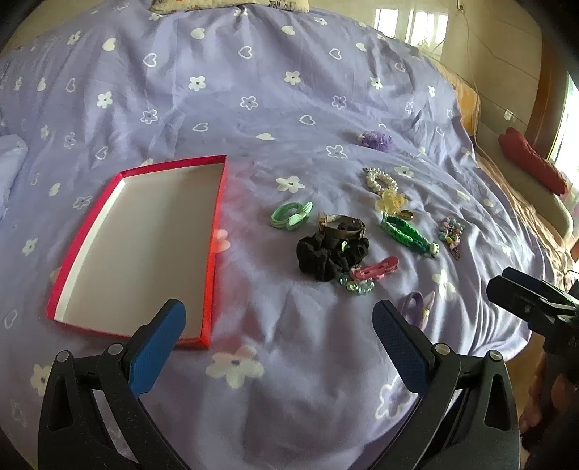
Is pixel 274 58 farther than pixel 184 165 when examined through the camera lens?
Yes

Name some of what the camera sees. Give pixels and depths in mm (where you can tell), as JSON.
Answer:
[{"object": "green hair tie", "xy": [291, 216]}, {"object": "watch", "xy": [342, 224], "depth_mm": 255}, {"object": "red cushion", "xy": [530, 159]}, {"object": "pink clip", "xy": [376, 269], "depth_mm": 221}, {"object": "black scrunchie", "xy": [325, 259], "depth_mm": 215}, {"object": "purple quilt", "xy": [253, 90], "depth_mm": 470}]

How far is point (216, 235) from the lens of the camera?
0.801ft

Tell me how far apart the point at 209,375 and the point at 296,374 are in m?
0.06

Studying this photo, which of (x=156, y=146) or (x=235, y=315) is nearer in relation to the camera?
(x=235, y=315)

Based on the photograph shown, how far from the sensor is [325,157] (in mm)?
382

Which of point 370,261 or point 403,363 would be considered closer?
point 403,363

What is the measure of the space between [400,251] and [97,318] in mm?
368

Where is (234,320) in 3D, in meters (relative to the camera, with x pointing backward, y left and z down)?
(-0.186, 0.039, 0.073)

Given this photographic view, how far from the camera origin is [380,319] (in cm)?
9.7

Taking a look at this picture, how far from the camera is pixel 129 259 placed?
22.9cm

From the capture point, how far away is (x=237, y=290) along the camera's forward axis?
0.20 metres

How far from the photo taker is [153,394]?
0.12 m

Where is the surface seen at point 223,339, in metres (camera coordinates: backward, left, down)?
(-0.174, 0.048, 0.088)

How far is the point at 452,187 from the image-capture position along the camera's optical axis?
36.7 cm

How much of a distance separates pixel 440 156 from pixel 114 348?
0.82 meters

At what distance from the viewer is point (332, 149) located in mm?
403

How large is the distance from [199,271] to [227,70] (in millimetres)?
500
